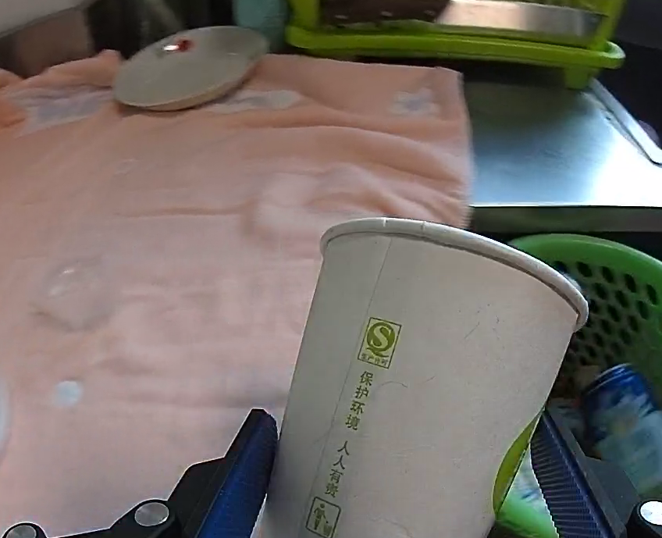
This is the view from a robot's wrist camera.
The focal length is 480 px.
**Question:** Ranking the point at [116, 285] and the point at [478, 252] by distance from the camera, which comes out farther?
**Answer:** point at [116, 285]

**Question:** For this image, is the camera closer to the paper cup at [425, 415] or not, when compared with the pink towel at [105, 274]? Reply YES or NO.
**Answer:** YES

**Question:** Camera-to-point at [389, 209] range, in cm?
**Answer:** 34.7

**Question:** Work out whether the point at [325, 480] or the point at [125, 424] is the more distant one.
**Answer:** point at [125, 424]

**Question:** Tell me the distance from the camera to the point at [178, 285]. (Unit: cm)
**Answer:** 30.8

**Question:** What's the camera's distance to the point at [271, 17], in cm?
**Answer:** 53.0

